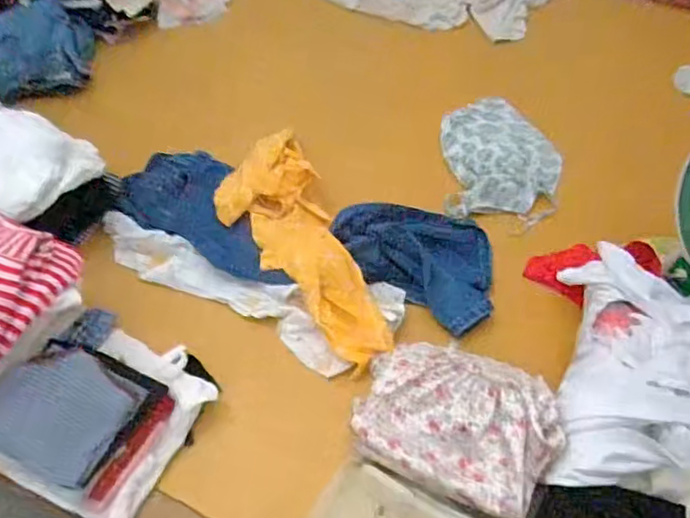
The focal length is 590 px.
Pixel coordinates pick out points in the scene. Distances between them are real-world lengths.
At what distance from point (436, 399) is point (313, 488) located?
231 millimetres

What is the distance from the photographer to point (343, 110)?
1615 mm

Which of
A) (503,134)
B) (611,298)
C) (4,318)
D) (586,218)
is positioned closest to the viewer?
(4,318)

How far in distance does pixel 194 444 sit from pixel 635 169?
1146mm

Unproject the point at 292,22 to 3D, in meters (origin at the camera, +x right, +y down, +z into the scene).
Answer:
(-0.135, -0.610, 1.514)

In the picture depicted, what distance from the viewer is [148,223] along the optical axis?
1016 millimetres

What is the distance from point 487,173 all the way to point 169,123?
80.0 centimetres

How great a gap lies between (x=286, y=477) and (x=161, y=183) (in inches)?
21.48

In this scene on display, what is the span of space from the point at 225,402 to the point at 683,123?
3.726ft

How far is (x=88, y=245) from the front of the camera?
1.017 meters

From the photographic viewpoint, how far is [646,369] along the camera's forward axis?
2.545 feet

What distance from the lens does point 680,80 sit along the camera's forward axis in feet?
4.187

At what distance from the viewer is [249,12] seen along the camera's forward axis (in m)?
1.469

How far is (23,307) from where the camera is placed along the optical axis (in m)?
0.754

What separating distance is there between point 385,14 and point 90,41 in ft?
2.304

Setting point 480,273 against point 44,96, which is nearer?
point 480,273

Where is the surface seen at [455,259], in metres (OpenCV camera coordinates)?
(0.183, 0.001, 0.975)

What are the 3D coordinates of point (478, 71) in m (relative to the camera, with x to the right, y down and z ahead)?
(0.344, -0.483, 1.512)

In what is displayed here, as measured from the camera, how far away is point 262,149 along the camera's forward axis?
1121mm

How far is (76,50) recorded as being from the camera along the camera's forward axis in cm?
122.3

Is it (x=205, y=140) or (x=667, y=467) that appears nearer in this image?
(x=667, y=467)

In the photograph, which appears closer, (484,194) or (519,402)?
(519,402)

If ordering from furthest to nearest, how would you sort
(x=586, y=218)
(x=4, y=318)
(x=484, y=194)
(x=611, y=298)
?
(x=586, y=218) → (x=484, y=194) → (x=611, y=298) → (x=4, y=318)
